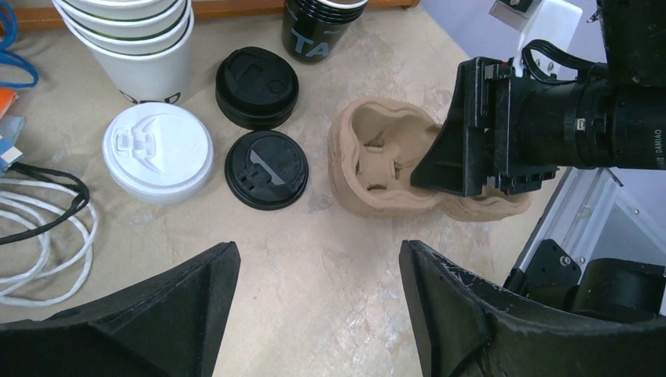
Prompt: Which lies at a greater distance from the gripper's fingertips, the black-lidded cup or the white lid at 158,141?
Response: The black-lidded cup

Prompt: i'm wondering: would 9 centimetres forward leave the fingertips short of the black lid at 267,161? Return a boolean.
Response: True

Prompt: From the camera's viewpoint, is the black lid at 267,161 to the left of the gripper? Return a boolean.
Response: True

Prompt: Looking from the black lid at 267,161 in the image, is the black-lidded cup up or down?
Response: Up

